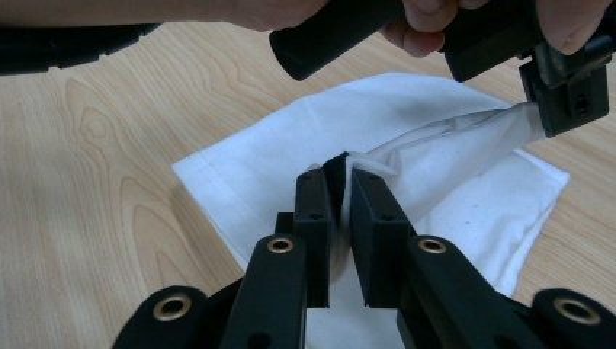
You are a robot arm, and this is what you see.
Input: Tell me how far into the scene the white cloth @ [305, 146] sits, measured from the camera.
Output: 22 centimetres or so.
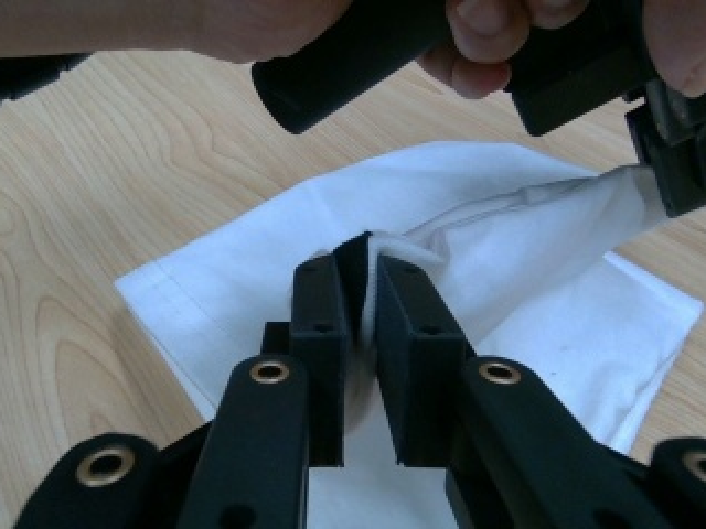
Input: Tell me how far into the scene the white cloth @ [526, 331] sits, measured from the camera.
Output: 20 centimetres or so.
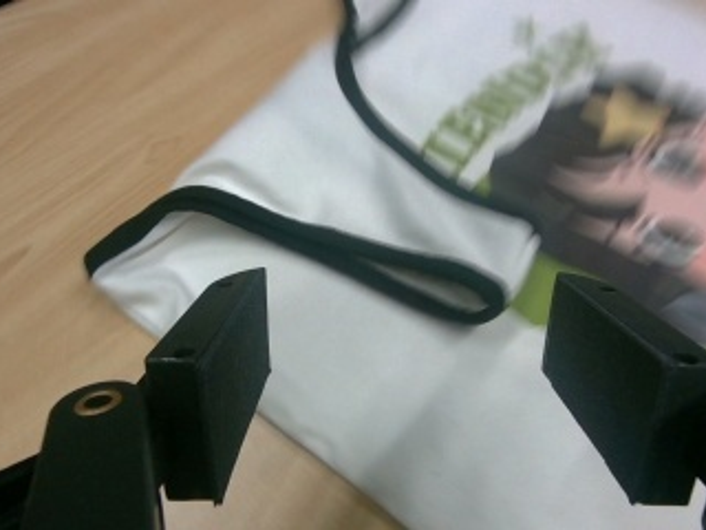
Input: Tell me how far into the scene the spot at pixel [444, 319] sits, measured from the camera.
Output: 18 centimetres or so.
